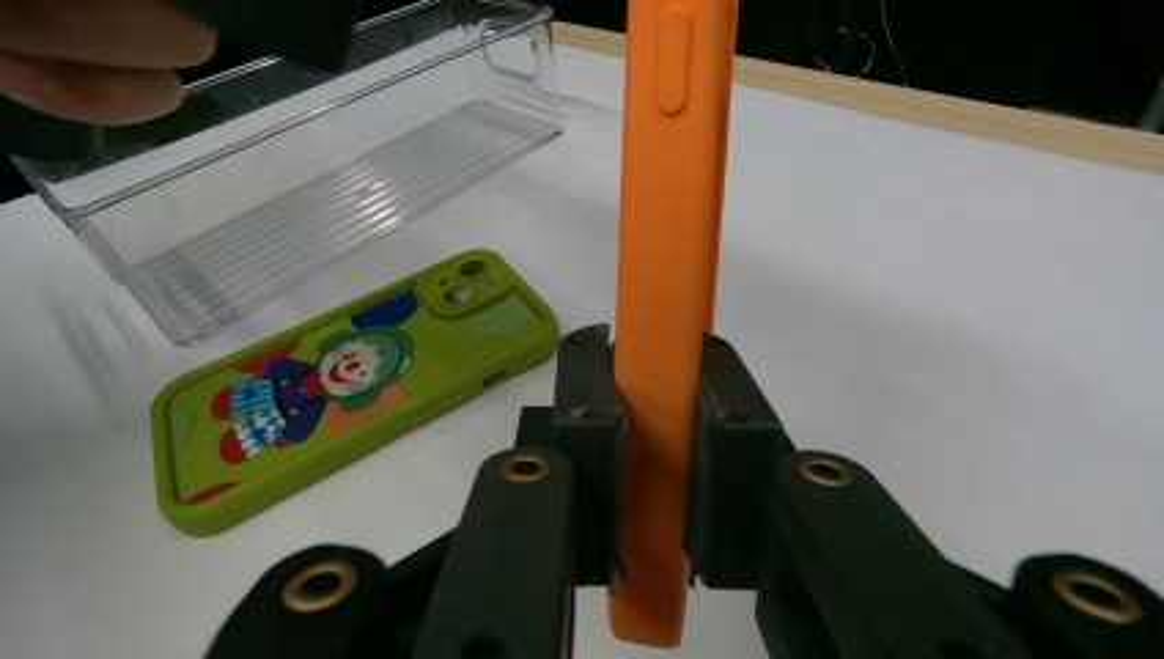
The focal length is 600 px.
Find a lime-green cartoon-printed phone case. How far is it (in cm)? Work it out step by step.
Location: (281, 413)
Edges: (157, 477), (526, 283)
Apparent span = √((526 − 157)² + (477 − 283)²) = 417 px
Physical span ≈ 15.1 cm
Depth = focal length × physical span / apparent span = 600 × 15.1 / 417 = 21.7 cm
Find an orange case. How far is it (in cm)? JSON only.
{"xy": [682, 31], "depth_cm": 6.8}
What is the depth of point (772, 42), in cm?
129.1
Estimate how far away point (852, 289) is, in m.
0.250
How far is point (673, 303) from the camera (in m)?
0.078
